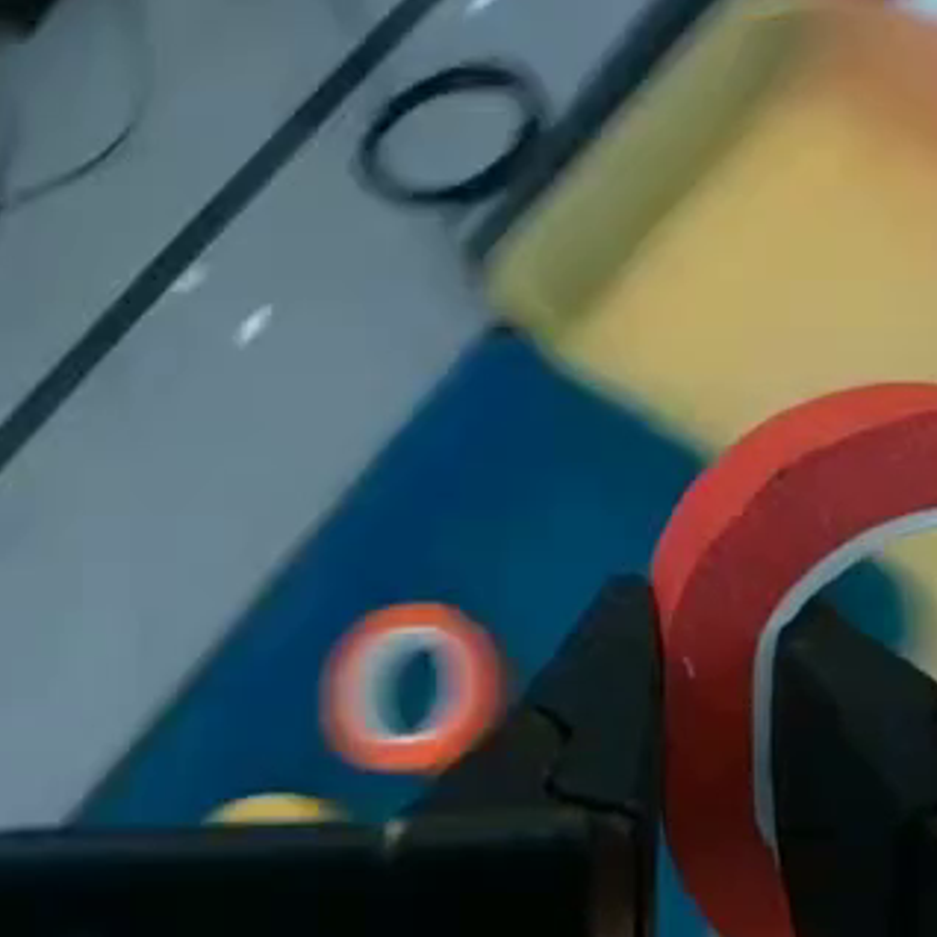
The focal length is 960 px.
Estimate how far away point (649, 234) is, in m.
0.441
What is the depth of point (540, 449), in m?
0.396
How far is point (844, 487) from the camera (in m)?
0.086
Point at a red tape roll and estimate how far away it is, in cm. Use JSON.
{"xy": [891, 461], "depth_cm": 8.6}
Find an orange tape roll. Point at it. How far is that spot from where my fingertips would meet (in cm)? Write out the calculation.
Where the fingertips would meet: at (697, 611), depth ≈ 11.0 cm
Orange tape roll: at (408, 629), depth ≈ 37.1 cm
Forward = object depth − fingertip depth = 37.1 − 11.0 = 26.1 cm
Right of the fingertips ≈ -8.8 cm
Down from the fingertips ≈ 5.3 cm
Straight-line distance = √(forward² + right² + down²) = √(26.1² + (-8.8)² + 5.3²) = 28.0 cm
